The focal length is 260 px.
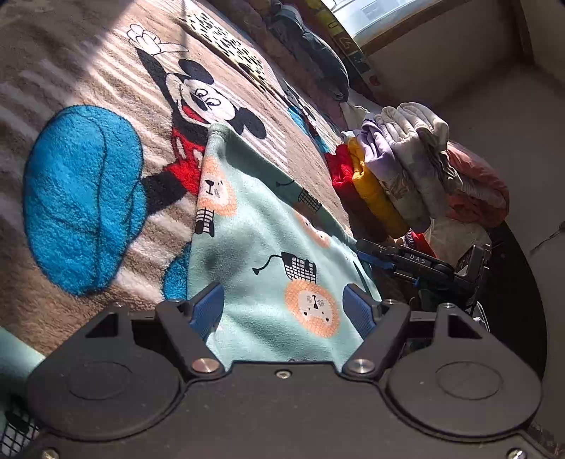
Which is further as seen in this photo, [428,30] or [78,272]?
[428,30]

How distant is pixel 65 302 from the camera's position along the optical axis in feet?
0.248

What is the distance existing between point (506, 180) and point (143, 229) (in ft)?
5.891

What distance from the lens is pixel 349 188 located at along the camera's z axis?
1.620 feet

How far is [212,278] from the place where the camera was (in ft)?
0.486

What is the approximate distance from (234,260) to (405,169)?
1.313ft

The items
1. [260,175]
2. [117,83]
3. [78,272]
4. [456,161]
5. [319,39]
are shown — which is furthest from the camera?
[319,39]

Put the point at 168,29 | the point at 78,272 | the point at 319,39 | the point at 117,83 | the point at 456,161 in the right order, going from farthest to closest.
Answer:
the point at 319,39 > the point at 456,161 > the point at 168,29 > the point at 117,83 > the point at 78,272

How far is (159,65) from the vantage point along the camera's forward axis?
0.220 m

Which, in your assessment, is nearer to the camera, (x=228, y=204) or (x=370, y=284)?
(x=228, y=204)

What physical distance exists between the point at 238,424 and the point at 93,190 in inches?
5.07

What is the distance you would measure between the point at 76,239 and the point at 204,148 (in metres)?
0.147

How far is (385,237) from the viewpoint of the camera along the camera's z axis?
0.564 m

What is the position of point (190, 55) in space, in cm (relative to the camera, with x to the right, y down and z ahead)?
(-13.6, -25.0, 30.6)

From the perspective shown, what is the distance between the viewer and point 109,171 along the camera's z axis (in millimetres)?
123

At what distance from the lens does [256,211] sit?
22.1 cm

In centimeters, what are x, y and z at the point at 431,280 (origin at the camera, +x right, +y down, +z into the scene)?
(19.0, 6.9, 29.6)

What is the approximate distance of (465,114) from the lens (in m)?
1.503

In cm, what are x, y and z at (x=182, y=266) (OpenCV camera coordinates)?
(-5.7, 2.2, 13.8)

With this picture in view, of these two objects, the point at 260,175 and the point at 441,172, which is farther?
the point at 441,172

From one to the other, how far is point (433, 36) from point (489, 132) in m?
0.781

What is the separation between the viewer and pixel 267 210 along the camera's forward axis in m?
0.235

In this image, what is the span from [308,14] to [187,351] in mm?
1639
